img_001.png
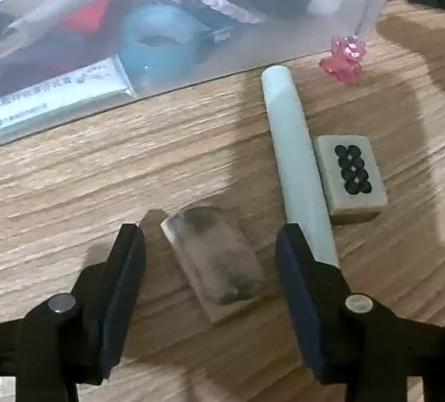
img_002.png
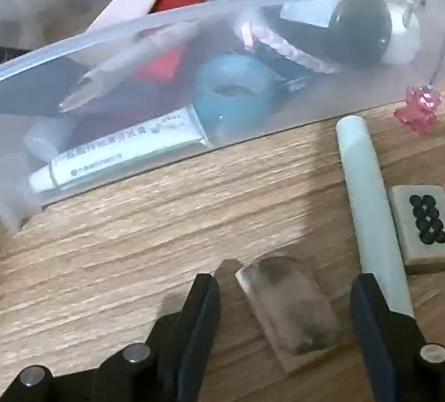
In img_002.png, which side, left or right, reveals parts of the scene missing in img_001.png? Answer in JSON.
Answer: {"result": "left"}
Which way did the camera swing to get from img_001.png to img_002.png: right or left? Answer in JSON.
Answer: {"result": "left"}
